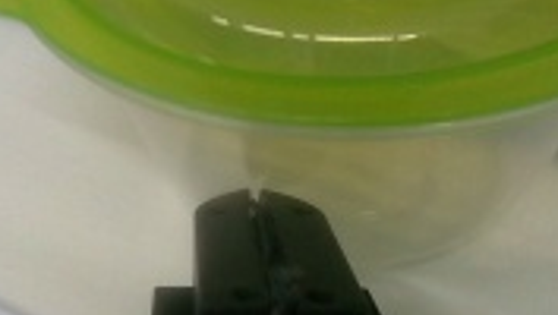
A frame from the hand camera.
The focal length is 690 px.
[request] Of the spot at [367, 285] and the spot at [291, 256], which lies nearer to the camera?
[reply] The spot at [291, 256], I think.
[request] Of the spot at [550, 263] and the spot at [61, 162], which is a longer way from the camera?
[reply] That's the spot at [61, 162].
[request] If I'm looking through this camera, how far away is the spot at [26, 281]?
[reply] Close to 139 millimeters.
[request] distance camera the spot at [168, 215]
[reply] Looks like 145 millimeters.
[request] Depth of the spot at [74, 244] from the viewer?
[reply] That's 144 millimeters.
